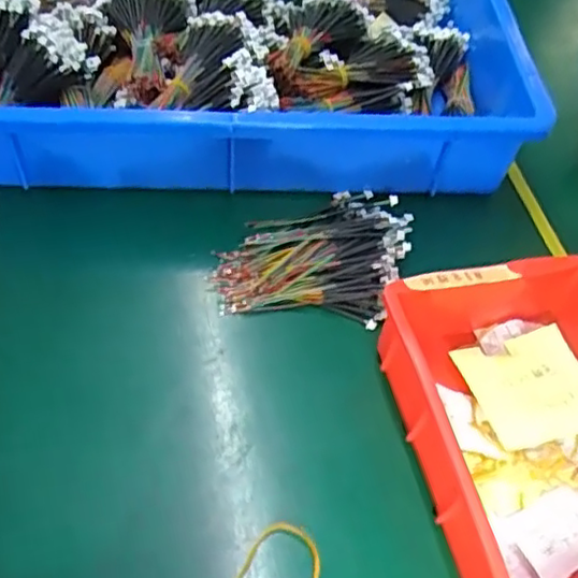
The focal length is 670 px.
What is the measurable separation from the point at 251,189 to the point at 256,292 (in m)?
0.10

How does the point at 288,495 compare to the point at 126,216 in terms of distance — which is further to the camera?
the point at 126,216

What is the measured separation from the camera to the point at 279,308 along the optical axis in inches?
17.87

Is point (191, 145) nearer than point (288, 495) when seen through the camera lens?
No

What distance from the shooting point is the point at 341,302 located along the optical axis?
45.8cm

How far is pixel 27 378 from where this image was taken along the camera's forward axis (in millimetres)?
393

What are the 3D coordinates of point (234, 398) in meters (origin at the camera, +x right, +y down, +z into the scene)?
(-0.033, 0.067, 0.411)

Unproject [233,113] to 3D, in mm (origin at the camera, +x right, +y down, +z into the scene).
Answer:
(-38, -121, 459)

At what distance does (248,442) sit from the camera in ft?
1.29

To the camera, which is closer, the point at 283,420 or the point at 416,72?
the point at 283,420

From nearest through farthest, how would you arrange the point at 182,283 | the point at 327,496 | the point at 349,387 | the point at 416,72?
the point at 327,496, the point at 349,387, the point at 182,283, the point at 416,72

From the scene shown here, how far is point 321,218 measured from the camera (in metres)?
0.50

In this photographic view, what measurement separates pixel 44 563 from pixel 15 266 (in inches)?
7.76

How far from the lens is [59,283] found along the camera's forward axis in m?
0.44

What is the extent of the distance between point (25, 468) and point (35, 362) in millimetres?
66

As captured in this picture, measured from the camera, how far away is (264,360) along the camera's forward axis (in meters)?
0.43

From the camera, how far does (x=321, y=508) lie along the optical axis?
0.37m

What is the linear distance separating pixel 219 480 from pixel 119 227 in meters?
0.20

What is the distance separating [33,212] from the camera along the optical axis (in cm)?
47.6

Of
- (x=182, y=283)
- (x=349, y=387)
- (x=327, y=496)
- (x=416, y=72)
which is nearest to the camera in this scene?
(x=327, y=496)

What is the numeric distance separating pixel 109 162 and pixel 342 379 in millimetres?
228

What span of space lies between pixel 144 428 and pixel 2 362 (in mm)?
95

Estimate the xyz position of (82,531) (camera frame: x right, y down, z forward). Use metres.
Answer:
(-0.109, 0.128, 0.351)
